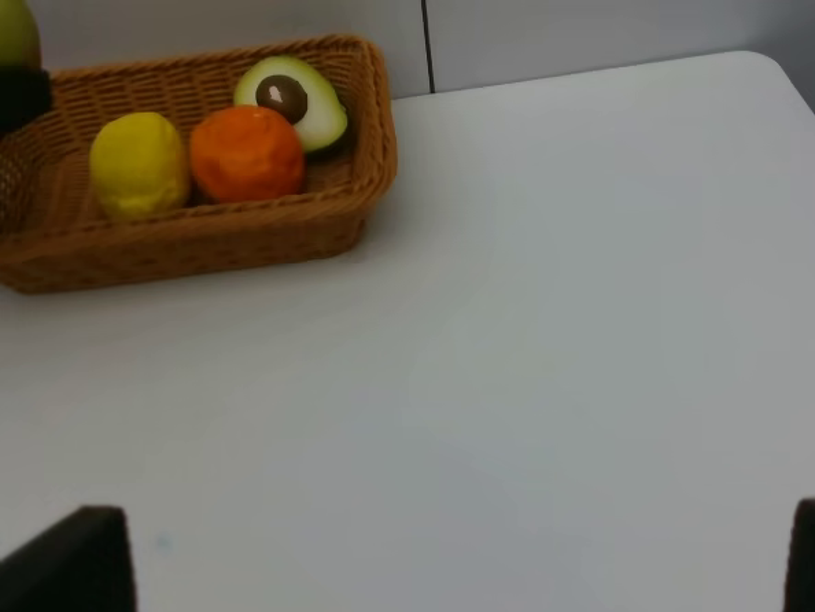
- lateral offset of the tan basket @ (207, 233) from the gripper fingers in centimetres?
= left 13.8
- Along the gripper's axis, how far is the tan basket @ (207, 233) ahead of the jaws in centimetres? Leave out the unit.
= 37.5
